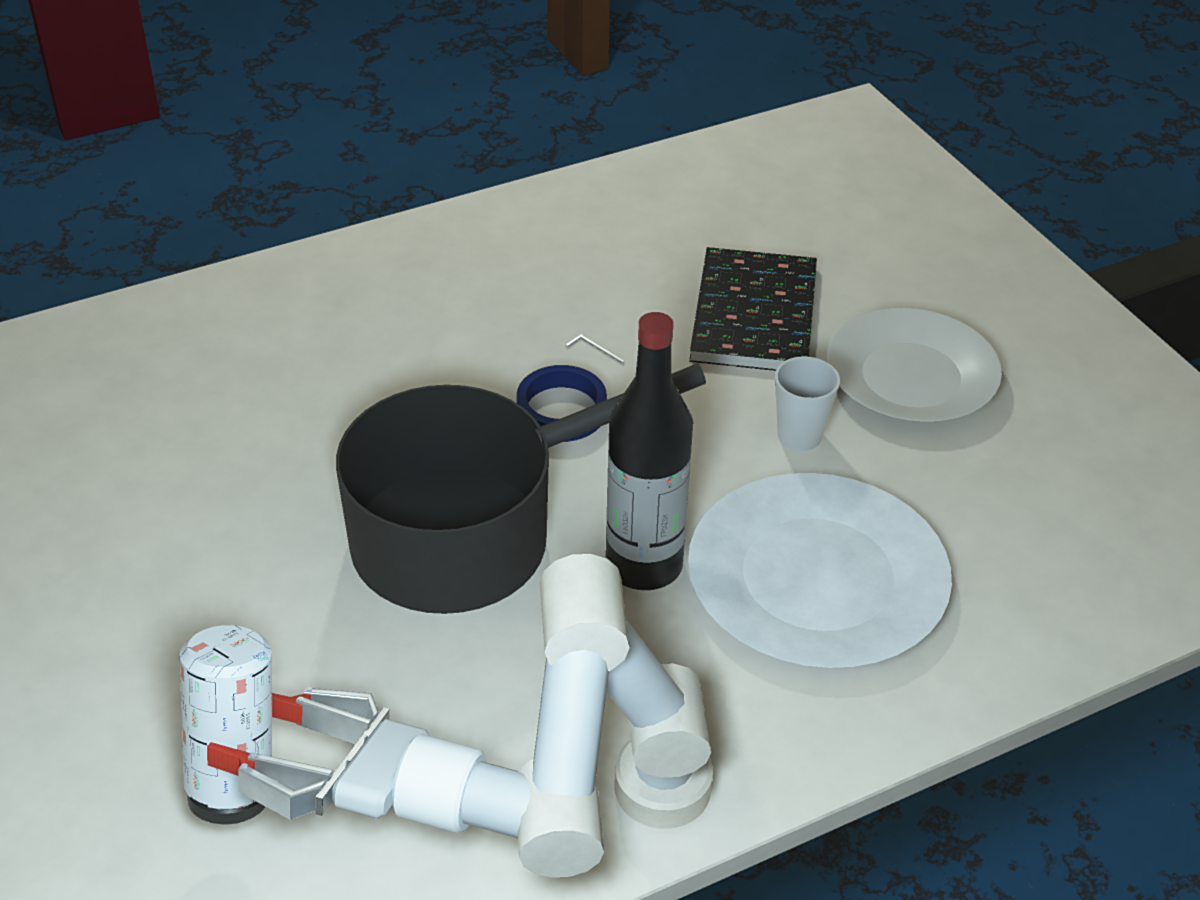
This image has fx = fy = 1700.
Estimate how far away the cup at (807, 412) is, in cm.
175.5
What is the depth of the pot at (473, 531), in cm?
170.0
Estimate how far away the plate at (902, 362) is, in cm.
182.6
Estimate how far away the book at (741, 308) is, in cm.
189.2
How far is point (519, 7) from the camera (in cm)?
366.5
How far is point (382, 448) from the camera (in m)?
1.687
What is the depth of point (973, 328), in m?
1.926
